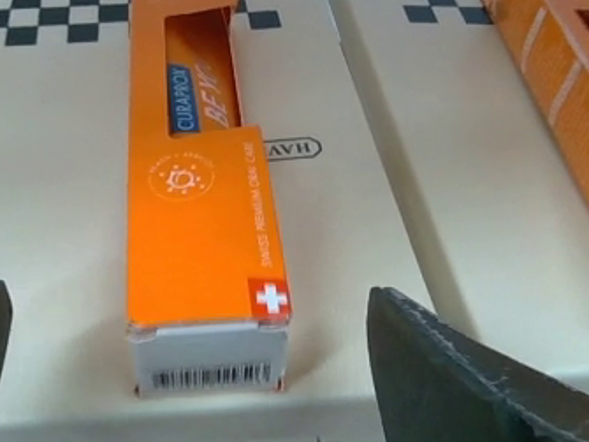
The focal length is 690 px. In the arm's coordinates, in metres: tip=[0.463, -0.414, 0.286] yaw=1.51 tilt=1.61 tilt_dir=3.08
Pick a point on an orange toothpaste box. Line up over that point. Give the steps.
Orange toothpaste box: pixel (206, 275)
Spot straight below the gripper: (186, 305)
Gap right in the image: about 0.005 m
Gap up in the image: about 0.006 m
Image right, in the arm's axes = (cos(yaw), sin(yaw)) = (cos(1.51), sin(1.51)) = (0.061, 0.998)
Image up, in the arm's axes = (-sin(yaw), cos(yaw)) = (-0.998, 0.061)
Move = gap right * image right + gap up * image up = 0.005 * (0.061, 0.998) + 0.006 * (-0.998, 0.061) = (-0.006, 0.005) m
New position = tip + move = (0.463, -0.414) + (-0.006, 0.005) = (0.457, -0.409) m
Length of the move = sqrt((-0.006)^2 + 0.005^2) = 0.008 m
Already lined up (within 0.02 m)? 0.008 < 0.02, so yes
